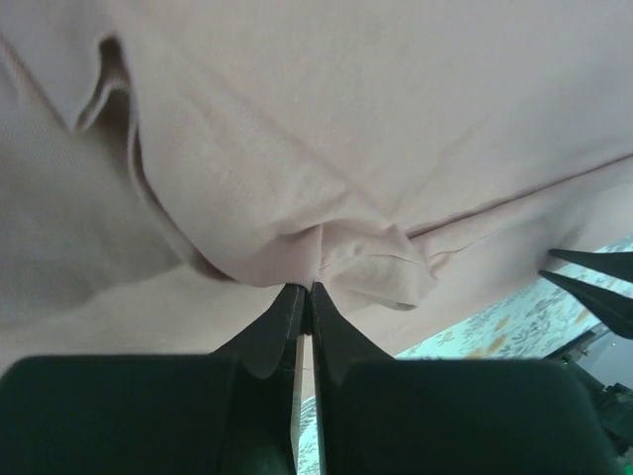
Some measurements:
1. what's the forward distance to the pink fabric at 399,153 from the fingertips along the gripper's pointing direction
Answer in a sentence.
Ignoring sideways offset, the pink fabric at 399,153 is ahead of the fingertips along the gripper's axis by 0.069 m.
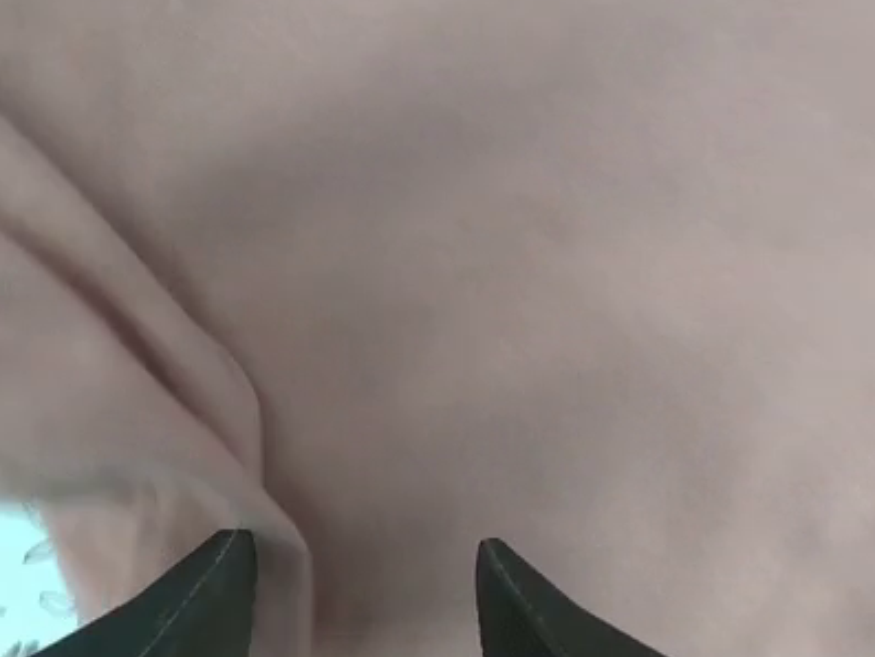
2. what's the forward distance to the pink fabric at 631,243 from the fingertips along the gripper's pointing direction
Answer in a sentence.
Ignoring sideways offset, the pink fabric at 631,243 is ahead of the fingertips along the gripper's axis by 0.030 m.
